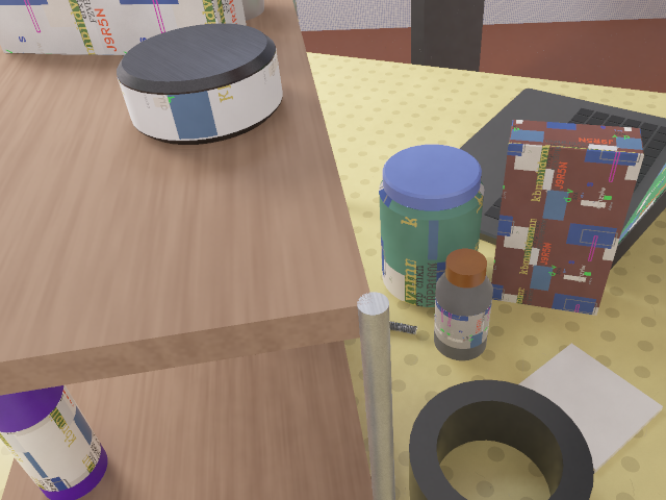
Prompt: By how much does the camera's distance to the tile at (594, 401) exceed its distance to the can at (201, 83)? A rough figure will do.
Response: about 15 cm

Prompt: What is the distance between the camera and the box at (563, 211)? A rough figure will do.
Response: about 45 cm

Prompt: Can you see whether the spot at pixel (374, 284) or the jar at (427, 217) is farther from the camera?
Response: the spot at pixel (374, 284)

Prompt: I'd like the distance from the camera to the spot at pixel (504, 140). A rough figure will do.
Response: about 71 cm

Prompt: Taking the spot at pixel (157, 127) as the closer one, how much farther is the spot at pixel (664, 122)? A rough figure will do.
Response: about 41 cm

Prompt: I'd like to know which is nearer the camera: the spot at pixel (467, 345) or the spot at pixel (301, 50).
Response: the spot at pixel (301, 50)

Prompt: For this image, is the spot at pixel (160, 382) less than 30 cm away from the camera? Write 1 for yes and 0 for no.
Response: 0

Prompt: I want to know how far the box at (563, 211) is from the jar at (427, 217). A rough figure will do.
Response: about 10 cm

